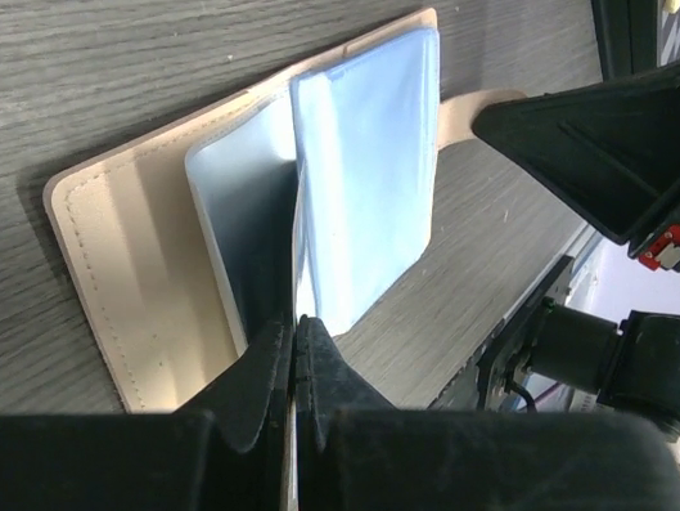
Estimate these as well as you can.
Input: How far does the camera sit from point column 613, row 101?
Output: Approximately 0.219 metres.
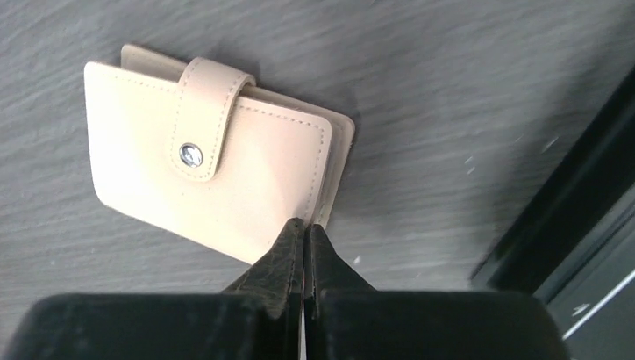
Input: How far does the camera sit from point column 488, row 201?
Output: Approximately 0.139 metres.
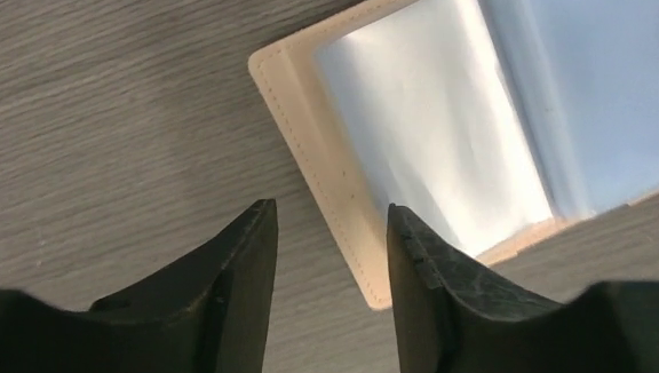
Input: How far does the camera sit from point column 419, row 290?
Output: Approximately 0.087 metres.
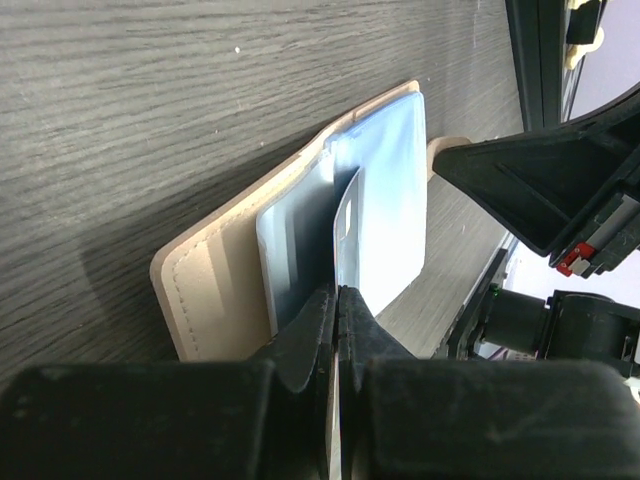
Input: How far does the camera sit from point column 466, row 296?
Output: Approximately 0.424 metres.
